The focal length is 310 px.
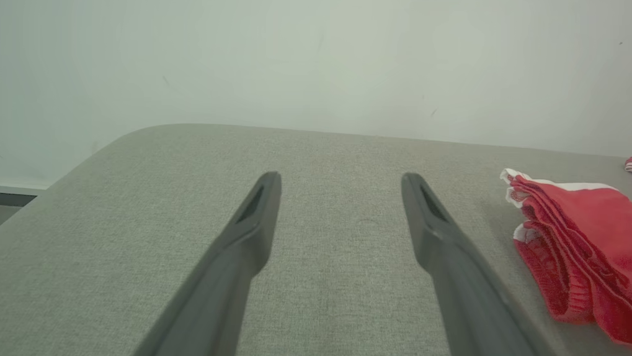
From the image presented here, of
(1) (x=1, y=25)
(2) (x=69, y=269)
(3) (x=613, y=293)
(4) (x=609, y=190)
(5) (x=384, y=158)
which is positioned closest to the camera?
(3) (x=613, y=293)

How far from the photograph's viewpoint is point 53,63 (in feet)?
2.006

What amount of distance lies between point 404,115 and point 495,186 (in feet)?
1.055

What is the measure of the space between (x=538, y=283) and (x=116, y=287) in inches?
13.18

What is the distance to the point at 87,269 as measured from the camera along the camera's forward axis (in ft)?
0.812

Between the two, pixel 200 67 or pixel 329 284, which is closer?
pixel 329 284

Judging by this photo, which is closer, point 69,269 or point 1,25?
point 69,269

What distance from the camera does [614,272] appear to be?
0.195 metres

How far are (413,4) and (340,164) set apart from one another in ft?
1.242

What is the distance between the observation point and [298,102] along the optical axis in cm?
64.0

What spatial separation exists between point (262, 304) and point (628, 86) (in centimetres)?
88.6

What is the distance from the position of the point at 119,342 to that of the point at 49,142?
73.4cm

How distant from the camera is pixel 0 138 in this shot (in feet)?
2.316

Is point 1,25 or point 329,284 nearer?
point 329,284

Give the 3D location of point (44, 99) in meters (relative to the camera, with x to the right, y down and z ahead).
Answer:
(-0.600, -0.173, 0.652)

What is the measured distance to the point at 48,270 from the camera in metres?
0.247

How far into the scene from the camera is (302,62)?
59.7cm

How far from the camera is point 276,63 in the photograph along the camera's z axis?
60.0cm

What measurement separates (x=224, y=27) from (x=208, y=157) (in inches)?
12.52

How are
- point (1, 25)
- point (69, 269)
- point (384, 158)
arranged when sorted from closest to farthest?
1. point (69, 269)
2. point (384, 158)
3. point (1, 25)

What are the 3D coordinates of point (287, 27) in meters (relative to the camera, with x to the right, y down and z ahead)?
(-0.056, -0.291, 0.564)

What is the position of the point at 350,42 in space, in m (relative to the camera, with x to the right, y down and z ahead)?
(0.068, -0.268, 0.576)

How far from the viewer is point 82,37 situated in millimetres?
584
